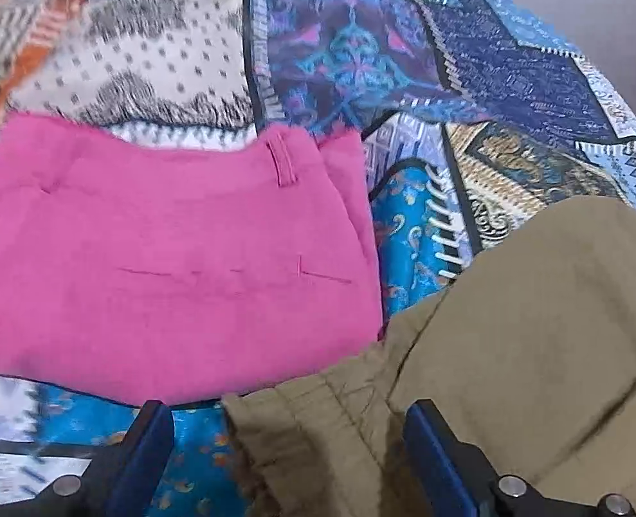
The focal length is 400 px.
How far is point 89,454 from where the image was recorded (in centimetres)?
15.0

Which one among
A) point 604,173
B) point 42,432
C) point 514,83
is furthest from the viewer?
point 514,83

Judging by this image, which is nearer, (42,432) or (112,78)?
(42,432)

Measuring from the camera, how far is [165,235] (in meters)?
0.204

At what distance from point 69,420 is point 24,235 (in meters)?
0.104

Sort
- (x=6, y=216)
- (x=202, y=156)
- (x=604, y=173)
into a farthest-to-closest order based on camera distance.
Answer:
(x=604, y=173) > (x=202, y=156) > (x=6, y=216)

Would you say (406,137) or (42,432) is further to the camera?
(406,137)

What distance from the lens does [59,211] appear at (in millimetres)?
191

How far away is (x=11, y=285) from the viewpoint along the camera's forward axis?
157 millimetres

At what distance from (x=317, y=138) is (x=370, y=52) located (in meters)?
0.153

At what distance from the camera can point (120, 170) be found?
222 millimetres

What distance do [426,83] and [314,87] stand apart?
0.125m

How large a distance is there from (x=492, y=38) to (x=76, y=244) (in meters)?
0.490

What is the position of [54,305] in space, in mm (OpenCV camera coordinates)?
(-129, 20, 162)

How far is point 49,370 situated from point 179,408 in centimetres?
6.8

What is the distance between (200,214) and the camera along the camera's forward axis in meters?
0.214

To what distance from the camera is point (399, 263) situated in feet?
0.592

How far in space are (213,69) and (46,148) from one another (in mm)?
152

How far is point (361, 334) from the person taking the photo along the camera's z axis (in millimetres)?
161

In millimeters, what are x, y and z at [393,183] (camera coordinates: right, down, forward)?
(39, -40, 203)

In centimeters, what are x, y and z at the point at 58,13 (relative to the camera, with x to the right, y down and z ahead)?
(-39.8, -41.3, 44.3)

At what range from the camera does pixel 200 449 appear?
0.149 m

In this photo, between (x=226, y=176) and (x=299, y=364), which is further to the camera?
(x=226, y=176)
